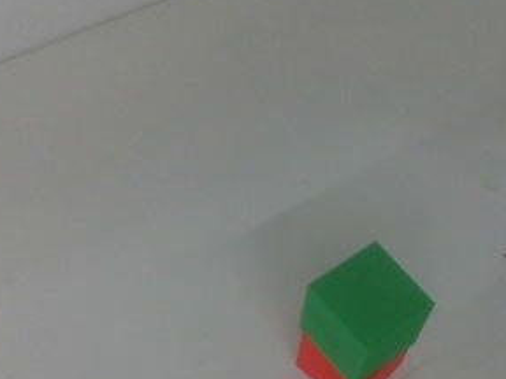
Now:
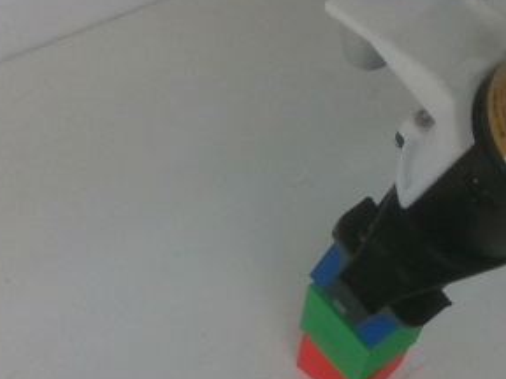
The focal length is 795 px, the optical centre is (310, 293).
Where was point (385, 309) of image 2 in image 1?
moved
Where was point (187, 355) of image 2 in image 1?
[186, 355]
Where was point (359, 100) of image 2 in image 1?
[358, 100]
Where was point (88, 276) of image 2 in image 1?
[88, 277]
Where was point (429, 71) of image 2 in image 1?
moved
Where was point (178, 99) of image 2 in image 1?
[177, 99]
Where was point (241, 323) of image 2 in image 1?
[241, 324]
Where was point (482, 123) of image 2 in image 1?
moved
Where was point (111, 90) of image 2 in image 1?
[111, 90]
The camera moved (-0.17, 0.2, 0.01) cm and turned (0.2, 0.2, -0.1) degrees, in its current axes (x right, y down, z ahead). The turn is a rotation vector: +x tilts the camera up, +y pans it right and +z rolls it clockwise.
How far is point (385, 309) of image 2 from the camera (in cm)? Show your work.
Match in image 1: it moved, so can't triangulate
Depth by eye ≈ 35.9 cm
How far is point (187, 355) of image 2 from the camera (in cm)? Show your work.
Match in image 1: (186, 355)
Lens distortion: small
With the camera's turn undone = (186, 355) rotated by (-0.2, -0.2, 0.1) degrees = (183, 358)
Shift in x = 183 − 187 = -4 px, too small to triangulate
Depth by eye ≈ 51.1 cm
